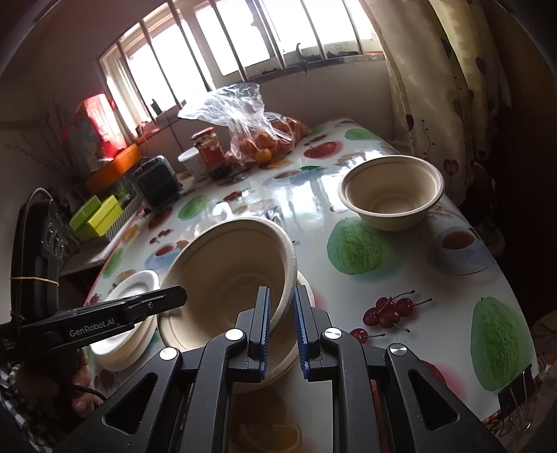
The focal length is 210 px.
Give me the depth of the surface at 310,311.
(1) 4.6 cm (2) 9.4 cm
(2) 9.4 cm
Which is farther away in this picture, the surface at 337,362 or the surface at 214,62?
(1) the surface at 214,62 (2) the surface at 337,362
(1) the surface at 214,62
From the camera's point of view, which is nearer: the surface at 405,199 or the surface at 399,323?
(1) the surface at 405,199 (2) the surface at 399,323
(2) the surface at 399,323
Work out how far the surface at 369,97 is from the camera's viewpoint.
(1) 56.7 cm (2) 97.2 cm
(1) 56.7 cm
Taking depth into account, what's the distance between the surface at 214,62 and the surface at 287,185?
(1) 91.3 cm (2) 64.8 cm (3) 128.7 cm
(2) 64.8 cm
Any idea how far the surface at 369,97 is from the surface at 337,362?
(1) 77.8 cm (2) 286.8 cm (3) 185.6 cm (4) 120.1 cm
(1) 77.8 cm
